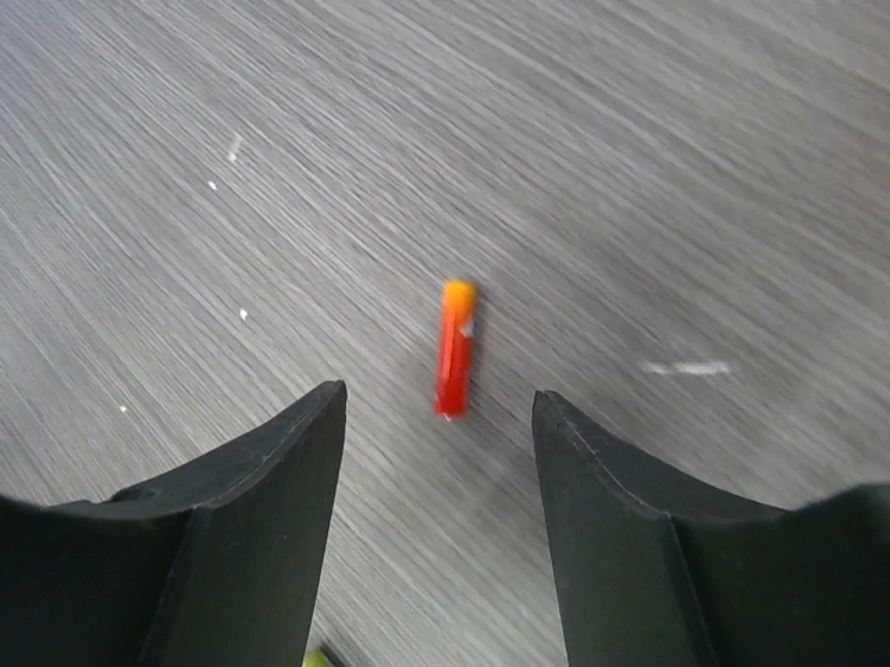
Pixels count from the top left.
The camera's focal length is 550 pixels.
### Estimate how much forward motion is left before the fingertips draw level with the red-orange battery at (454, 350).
2 cm

